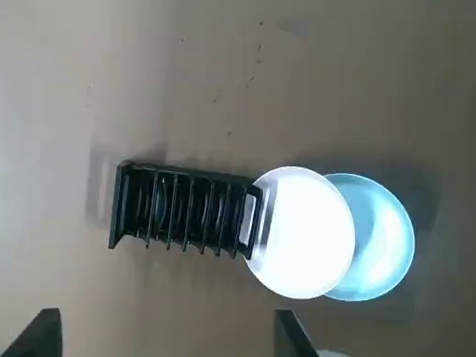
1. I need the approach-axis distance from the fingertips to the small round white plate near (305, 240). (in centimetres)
36.8 centimetres or so.
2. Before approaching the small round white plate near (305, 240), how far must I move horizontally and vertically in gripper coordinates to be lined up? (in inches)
You'd move 7.0 inches right and 2.7 inches down.
